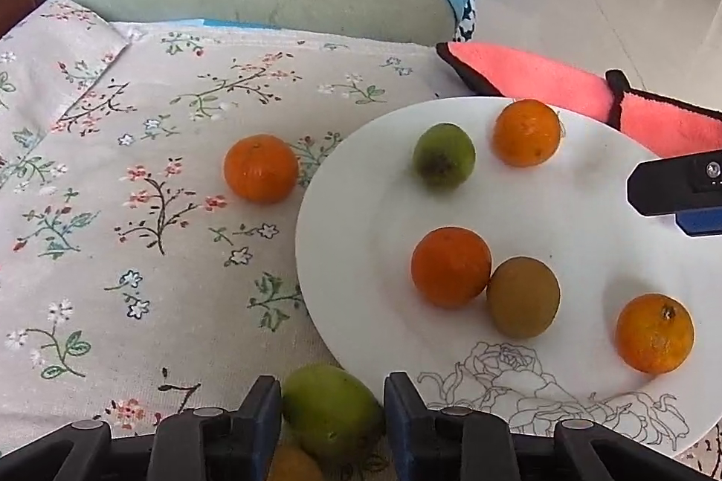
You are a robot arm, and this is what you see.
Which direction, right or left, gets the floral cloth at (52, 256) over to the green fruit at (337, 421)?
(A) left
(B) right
(B)

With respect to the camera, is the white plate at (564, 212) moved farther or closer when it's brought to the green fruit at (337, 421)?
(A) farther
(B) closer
(B)

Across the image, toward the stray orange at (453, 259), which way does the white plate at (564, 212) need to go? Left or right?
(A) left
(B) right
(A)

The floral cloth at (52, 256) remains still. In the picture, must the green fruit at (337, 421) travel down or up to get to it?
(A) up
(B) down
(A)

